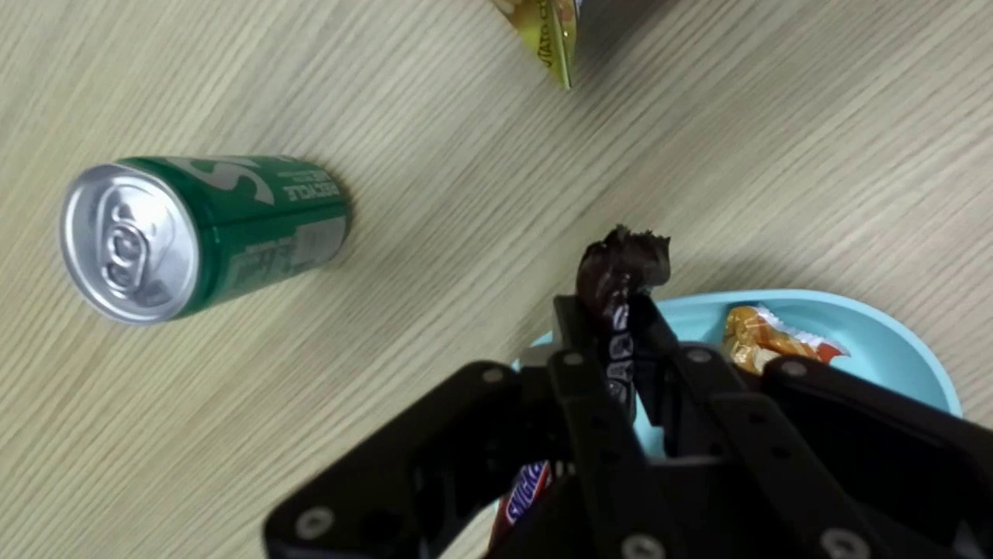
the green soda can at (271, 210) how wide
The green soda can at (271, 210): about 0.053 metres.
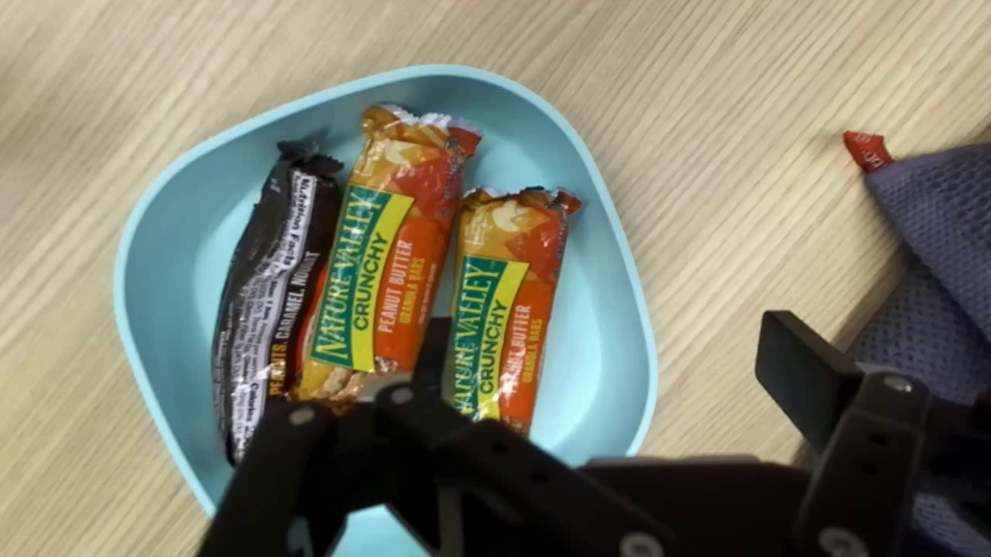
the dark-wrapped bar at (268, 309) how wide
The dark-wrapped bar at (268, 309): about 0.030 metres.
